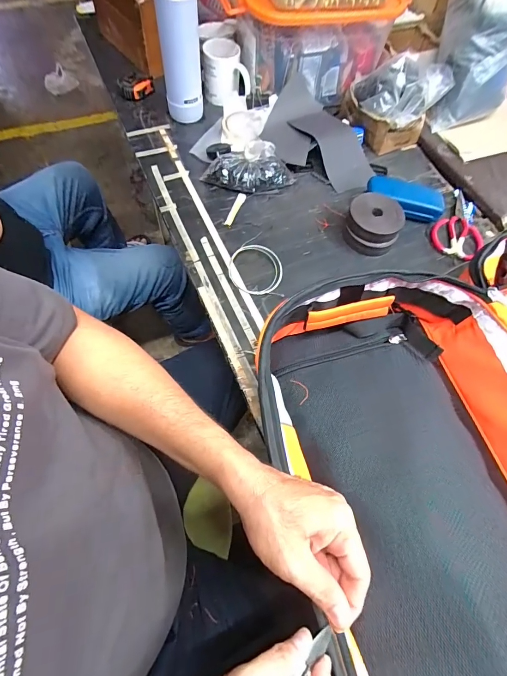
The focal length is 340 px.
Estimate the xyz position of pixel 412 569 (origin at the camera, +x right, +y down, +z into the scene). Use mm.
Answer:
(200, 291, 431)

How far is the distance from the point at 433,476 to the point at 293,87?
2.576ft

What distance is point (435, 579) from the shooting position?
0.427m

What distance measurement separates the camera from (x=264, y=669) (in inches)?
10.45

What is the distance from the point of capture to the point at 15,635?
18.8 cm

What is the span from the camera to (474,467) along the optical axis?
1.516ft

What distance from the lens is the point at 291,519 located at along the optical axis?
0.900 feet

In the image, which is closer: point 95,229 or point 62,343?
point 62,343

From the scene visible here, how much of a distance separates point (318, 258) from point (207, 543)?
51.9cm

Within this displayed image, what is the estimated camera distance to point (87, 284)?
790 mm

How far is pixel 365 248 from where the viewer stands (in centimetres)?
62.7

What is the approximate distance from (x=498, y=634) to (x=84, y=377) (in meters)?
0.550

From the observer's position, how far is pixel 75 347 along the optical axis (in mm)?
339

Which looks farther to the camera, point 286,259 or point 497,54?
point 497,54

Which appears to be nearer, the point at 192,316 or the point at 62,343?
the point at 62,343

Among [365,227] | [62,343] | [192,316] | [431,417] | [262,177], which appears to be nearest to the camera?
[62,343]

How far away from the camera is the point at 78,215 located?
1069 mm

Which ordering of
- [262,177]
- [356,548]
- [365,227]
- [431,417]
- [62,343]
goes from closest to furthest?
[356,548], [62,343], [431,417], [365,227], [262,177]

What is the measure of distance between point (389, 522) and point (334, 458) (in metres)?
0.103

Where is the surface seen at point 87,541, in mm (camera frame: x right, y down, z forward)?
(-128, 157, 264)

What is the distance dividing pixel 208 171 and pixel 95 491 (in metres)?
0.605

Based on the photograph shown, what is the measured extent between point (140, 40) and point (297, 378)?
83.1 centimetres

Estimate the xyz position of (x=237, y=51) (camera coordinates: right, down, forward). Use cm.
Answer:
(-3.4, -60.2, 72.0)
